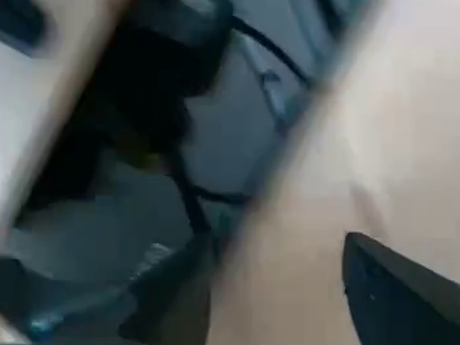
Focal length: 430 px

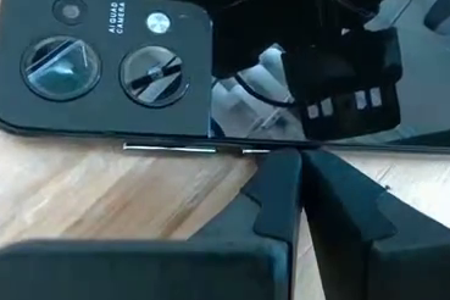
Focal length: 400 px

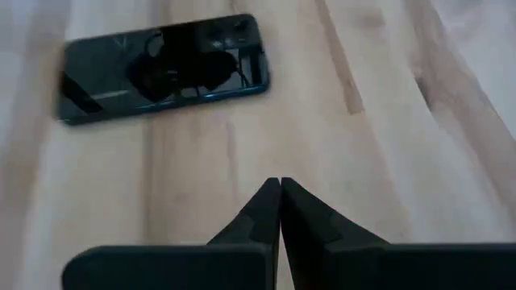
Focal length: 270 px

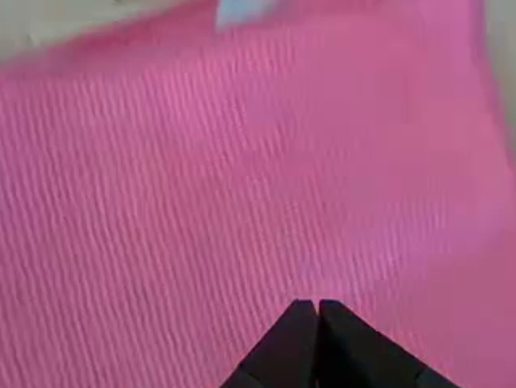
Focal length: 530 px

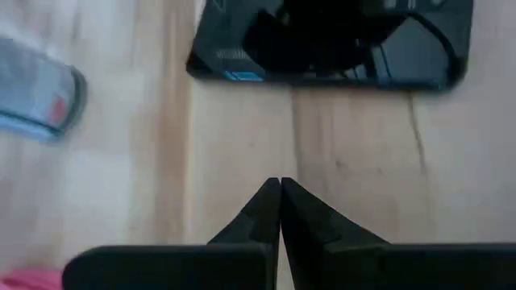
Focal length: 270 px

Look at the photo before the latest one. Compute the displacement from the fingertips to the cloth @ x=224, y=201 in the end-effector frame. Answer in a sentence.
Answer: 2.2 cm to the left, 1.1 cm up and 5.1 cm forward to get there.
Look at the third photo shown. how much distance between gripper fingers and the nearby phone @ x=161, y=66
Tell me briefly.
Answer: 14.2 cm.
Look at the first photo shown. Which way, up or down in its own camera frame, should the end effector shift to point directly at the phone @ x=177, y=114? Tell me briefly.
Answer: Up, in the image.
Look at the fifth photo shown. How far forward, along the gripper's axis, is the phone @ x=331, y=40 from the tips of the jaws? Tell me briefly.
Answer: Around 5.9 cm forward.
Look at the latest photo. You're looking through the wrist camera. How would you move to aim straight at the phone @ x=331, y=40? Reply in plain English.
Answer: 3.1 cm to the right and 5.9 cm up in the end effector's frame.
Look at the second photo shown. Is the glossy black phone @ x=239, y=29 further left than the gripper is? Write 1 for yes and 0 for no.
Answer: 1
